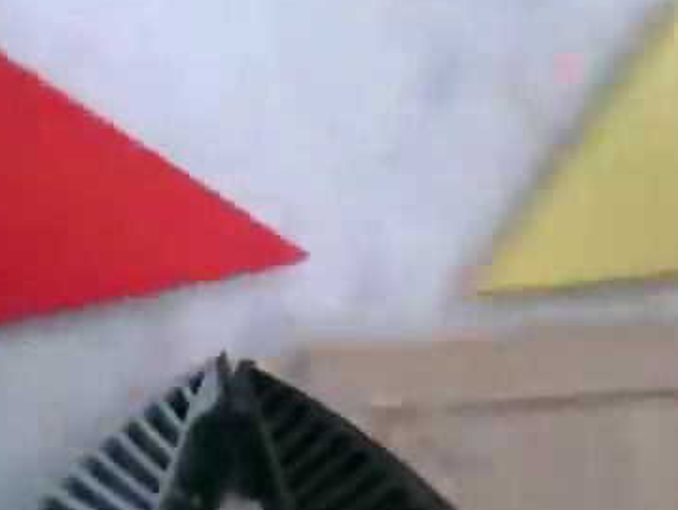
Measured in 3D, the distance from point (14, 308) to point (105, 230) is 1.6 centimetres.
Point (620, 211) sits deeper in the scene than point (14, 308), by 2.2 centimetres.
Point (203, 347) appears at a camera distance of 13.1 centimetres.
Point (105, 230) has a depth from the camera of 12.0 centimetres.
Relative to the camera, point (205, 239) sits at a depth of 12.3 centimetres.
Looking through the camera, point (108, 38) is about 13.0 centimetres away.
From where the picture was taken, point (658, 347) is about 14.1 centimetres away.
